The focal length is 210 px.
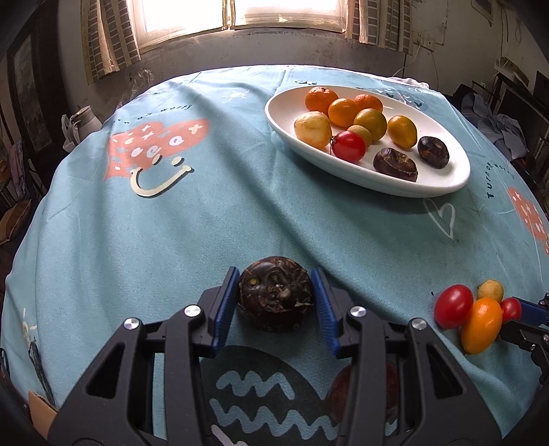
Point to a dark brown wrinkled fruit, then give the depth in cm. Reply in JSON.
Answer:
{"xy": [276, 297], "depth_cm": 10.0}

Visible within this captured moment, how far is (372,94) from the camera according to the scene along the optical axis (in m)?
0.286

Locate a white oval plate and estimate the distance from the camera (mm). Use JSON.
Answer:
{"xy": [442, 178], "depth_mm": 176}

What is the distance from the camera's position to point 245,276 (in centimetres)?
10.9

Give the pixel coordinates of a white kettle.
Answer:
(77, 125)

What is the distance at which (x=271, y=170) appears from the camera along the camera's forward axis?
0.180m

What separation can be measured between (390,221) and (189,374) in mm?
166

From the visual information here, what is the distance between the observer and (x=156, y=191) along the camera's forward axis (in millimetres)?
175

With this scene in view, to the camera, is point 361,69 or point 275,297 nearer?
point 275,297

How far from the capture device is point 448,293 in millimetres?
95

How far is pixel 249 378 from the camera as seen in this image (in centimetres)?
8.9

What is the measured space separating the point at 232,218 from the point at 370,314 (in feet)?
0.383

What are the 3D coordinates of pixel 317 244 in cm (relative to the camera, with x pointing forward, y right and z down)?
(13.5, 2.8, 1.7)

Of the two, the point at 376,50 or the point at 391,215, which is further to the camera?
the point at 376,50

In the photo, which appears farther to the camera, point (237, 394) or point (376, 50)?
point (376, 50)

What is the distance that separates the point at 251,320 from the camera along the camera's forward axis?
104 mm

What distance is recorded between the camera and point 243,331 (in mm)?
107

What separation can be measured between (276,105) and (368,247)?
196 mm

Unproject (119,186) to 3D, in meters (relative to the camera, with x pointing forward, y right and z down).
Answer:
(0.172, -0.158, -0.031)

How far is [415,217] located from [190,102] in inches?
13.77
